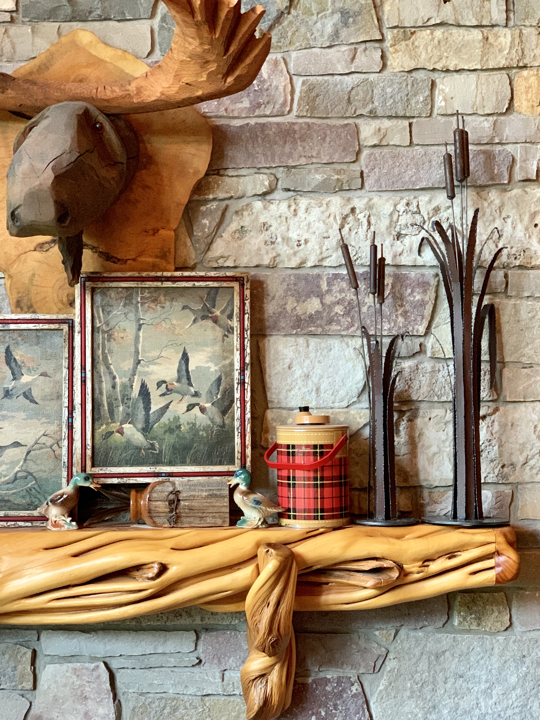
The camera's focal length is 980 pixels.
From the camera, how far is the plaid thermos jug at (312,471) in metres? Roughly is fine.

2.2 m.

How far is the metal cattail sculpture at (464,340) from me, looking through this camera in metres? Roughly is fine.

2.2 m.

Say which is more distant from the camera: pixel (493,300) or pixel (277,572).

Pixel (493,300).

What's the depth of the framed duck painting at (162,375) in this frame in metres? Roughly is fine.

2.3 m.

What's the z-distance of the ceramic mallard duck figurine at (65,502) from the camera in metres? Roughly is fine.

2.1 m.

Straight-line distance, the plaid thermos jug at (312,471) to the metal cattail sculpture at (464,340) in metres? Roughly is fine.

0.5 m.

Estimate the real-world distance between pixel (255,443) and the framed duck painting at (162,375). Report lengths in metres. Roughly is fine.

0.3 m.

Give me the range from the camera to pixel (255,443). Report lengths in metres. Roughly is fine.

2.3 m.

